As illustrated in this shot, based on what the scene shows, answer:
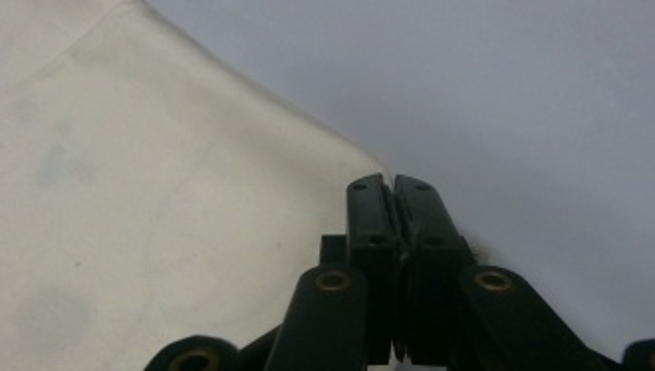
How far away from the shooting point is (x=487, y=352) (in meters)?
0.060

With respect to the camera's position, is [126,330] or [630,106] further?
[630,106]

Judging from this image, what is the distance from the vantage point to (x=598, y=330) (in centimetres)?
12.2

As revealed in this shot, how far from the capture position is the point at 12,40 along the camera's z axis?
7.18 inches

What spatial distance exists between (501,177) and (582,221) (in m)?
0.029

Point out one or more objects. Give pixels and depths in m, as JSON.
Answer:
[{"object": "cream cloth", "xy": [126, 191], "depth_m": 0.138}]

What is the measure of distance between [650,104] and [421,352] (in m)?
0.146

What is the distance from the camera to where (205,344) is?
6.2 cm

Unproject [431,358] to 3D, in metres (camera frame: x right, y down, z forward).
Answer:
(0.019, 0.031, 0.077)

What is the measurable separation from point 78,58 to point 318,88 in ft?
0.309

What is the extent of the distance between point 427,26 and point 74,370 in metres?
0.170

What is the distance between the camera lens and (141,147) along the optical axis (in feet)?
0.483

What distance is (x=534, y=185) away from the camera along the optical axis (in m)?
0.145

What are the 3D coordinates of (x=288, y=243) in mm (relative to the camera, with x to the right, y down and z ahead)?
(-10, 15, 116)

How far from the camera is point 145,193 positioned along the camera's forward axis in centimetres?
13.6

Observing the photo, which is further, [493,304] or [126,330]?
[126,330]

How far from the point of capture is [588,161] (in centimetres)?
14.8

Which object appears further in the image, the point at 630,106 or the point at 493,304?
the point at 630,106
